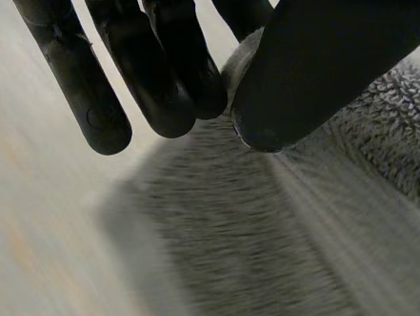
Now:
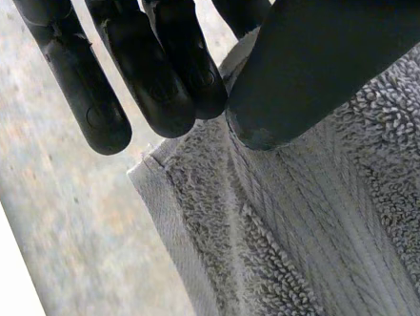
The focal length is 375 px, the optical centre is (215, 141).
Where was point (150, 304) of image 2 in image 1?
out of view
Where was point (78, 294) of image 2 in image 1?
out of view
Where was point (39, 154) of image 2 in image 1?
out of view
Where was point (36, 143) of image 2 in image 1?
out of view
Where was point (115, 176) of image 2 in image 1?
out of view
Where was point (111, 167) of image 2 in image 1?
out of view
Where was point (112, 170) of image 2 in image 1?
out of view
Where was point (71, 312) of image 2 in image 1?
out of view
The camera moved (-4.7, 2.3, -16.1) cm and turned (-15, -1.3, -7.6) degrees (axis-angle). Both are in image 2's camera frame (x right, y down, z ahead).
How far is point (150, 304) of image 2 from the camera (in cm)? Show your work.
In image 1: out of view, so can't triangulate
Depth by eye ≈ 65.9 cm
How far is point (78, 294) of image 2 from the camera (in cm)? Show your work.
In image 1: out of view, so can't triangulate
Depth by eye ≈ 65.4 cm
